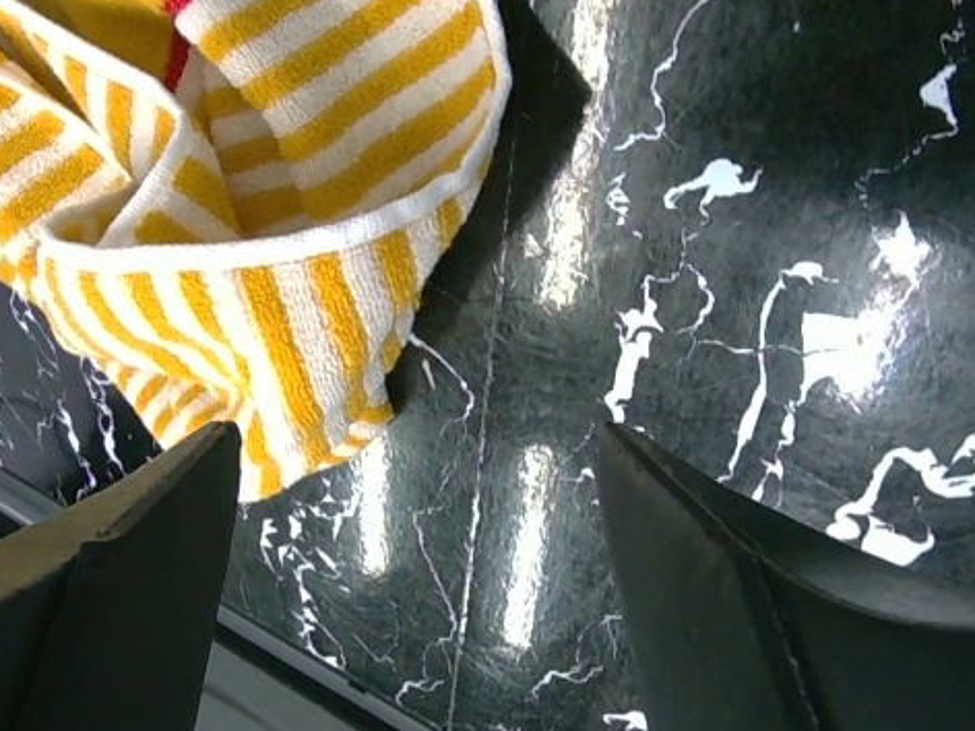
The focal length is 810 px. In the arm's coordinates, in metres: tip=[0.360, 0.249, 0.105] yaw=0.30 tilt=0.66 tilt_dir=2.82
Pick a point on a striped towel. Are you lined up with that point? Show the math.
Striped towel: at (191, 71)
Where the gripper would land if lowered vertically: (604, 261)
Offset right in the picture ≈ -0.103 m
Offset up in the picture ≈ 0.047 m
Picture right, in the arm's axes = (cos(yaw), sin(yaw)) = (cos(0.30), sin(0.30)) = (0.955, 0.296)
Picture up, in the arm's axes = (-sin(yaw), cos(yaw)) = (-0.296, 0.955)
Move = offset right × picture right + offset up × picture up = -0.103 × (0.955, 0.296) + 0.047 × (-0.296, 0.955) = (-0.112, 0.014) m
New position = tip + move = (0.360, 0.249) + (-0.112, 0.014) = (0.248, 0.263) m
Length of the move = √((-0.112)² + 0.014²) = 0.113 m
Lined up (within 0.02 m)? 0.113 ≥ 0.02, so no
